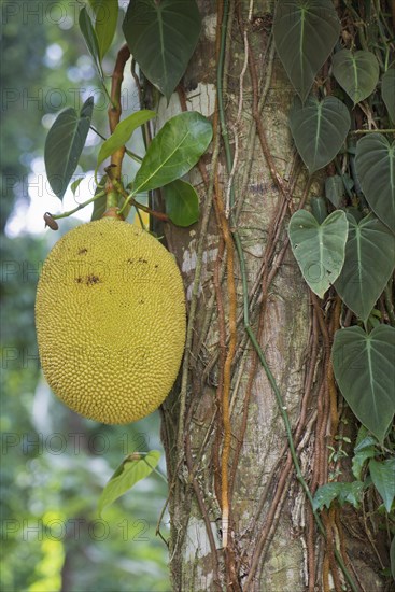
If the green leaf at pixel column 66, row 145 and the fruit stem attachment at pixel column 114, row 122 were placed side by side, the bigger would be the fruit stem attachment.
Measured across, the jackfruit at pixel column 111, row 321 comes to 0.2 meters.
